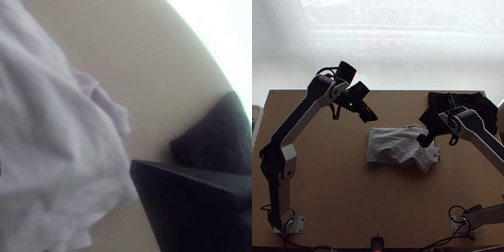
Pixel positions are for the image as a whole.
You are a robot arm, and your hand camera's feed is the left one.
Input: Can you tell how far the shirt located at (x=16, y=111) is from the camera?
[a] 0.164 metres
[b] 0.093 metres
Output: a
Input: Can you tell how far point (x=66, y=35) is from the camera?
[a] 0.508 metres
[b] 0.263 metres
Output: b
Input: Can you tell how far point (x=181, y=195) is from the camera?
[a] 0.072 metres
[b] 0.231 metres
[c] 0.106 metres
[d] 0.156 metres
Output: a
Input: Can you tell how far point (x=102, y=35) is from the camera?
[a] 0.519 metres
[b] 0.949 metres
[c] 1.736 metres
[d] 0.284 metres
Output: d
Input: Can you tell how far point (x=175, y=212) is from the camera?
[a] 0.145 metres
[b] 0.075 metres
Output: b
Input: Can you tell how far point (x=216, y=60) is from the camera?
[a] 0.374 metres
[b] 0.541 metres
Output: a
